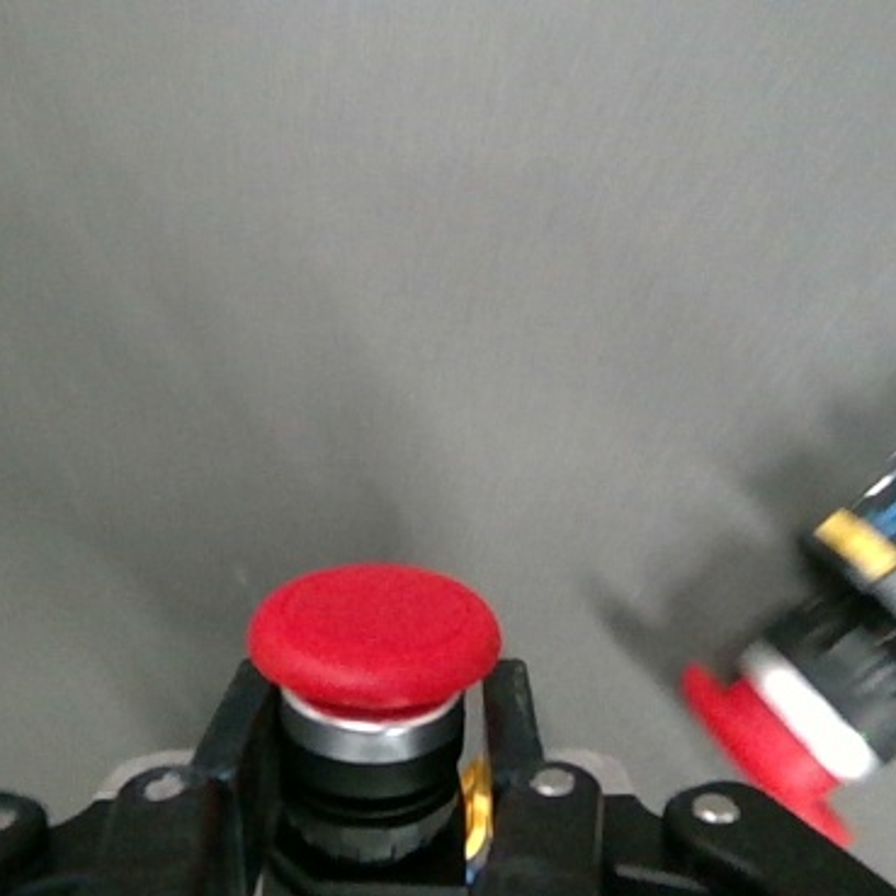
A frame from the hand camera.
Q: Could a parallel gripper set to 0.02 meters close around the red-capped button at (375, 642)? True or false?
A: false
